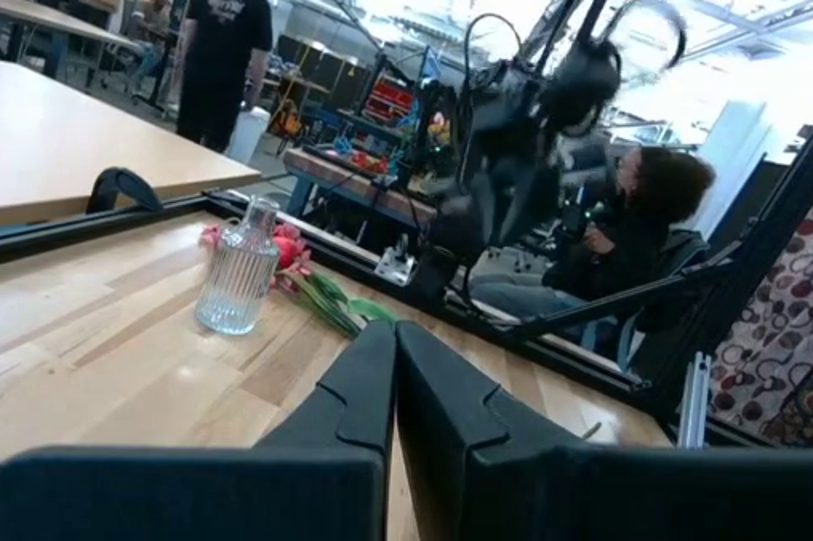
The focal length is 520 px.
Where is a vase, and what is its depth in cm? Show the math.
Position in the image: (245, 258)
Opposite edges: (212, 255), (273, 276)
Size in pixels = sqrt((273 - 212)^2 + (276 - 255)^2) = 65 px
True size ≈ 5.9 cm
Distance = focal length * true size / size in pixels = 520 * 5.9 / 65 = 47.2 cm
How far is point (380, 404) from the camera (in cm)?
7.0
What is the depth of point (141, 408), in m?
0.350
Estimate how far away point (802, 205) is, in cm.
62.7
